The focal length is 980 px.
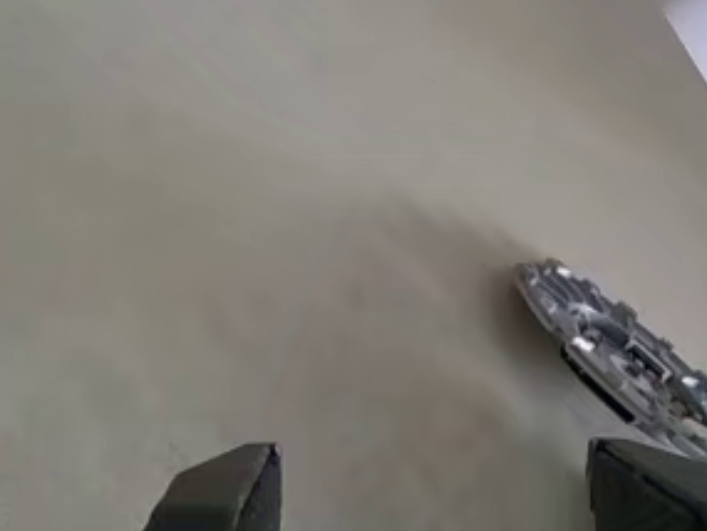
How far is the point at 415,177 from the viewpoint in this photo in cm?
32.0

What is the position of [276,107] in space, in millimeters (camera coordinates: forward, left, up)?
(286, 22, 44)

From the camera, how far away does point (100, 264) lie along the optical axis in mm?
196

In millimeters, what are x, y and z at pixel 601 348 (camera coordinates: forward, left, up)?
(293, -74, -25)

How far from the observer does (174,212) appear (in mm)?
224

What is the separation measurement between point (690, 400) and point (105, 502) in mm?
199

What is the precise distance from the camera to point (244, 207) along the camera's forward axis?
0.799 feet

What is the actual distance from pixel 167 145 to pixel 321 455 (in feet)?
0.280

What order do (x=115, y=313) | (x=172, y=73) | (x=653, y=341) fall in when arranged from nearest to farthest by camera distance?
(x=115, y=313)
(x=172, y=73)
(x=653, y=341)

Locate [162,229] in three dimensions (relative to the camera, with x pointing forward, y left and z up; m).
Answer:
(0.216, 0.042, 0.008)

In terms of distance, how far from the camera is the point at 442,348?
266 mm

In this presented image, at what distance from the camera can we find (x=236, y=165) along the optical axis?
25.3 cm

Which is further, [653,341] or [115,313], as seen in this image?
[653,341]

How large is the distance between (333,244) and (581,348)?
0.266ft

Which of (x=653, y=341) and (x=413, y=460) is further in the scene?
(x=653, y=341)

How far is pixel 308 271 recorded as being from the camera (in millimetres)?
244

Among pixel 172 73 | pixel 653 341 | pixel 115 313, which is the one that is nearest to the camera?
pixel 115 313

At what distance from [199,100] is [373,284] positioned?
66mm

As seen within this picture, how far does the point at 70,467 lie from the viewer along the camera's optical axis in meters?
0.159

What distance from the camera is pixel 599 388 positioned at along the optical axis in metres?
0.289

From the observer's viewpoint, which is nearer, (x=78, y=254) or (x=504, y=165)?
(x=78, y=254)

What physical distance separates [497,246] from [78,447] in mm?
197

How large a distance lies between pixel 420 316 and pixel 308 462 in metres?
0.079
